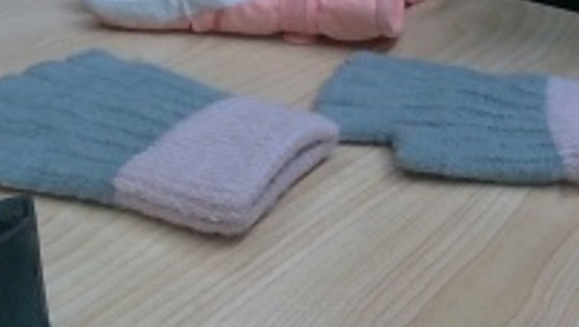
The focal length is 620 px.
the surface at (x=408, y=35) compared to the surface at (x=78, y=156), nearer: The surface at (x=78, y=156).
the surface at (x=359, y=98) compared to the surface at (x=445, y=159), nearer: The surface at (x=445, y=159).
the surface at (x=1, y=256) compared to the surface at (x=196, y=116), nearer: The surface at (x=1, y=256).
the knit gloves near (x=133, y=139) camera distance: 24.6 cm.
